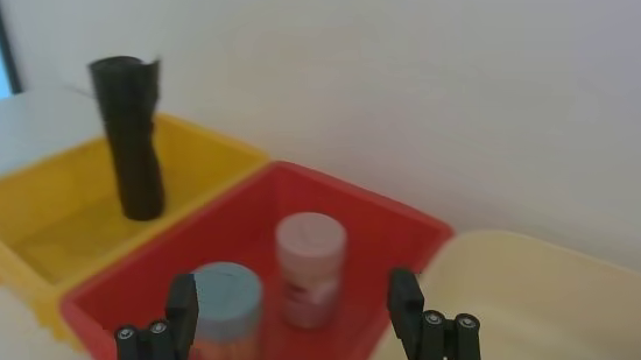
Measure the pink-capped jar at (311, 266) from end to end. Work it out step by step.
Physical span ≈ 8.6 cm
Opposite edges: (311, 212), (311, 327)
Span in pixels = 327 - 212 = 115 px
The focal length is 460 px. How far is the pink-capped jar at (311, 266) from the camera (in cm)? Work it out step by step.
Depth = focal length × physical span / span in pixels = 460 × 8.6 / 115 = 34.4 cm
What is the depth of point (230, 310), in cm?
26.2
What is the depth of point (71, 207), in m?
0.477
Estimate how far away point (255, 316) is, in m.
0.270
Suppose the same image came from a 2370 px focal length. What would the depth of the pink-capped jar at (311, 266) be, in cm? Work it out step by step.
Depth = focal length × physical span / span in pixels = 2370 × 8.6 / 115 = 177.2 cm
